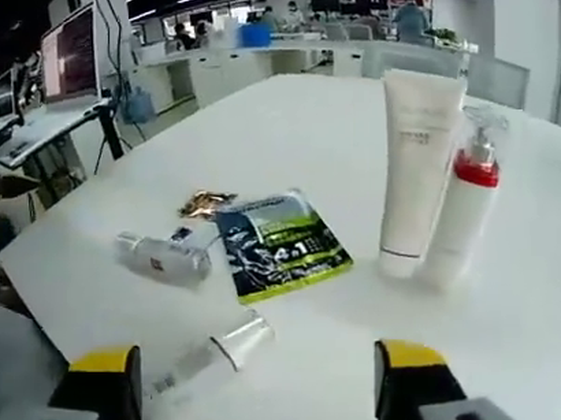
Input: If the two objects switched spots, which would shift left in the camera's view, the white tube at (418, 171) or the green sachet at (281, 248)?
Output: The white tube
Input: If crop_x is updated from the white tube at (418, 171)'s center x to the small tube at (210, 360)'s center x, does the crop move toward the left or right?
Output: Left
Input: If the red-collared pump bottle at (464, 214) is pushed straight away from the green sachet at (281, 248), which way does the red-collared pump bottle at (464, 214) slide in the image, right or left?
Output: Right
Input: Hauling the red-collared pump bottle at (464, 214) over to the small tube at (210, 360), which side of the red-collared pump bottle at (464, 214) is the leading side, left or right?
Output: Left
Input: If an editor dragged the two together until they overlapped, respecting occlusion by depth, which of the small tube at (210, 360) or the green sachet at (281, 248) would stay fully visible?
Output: The small tube
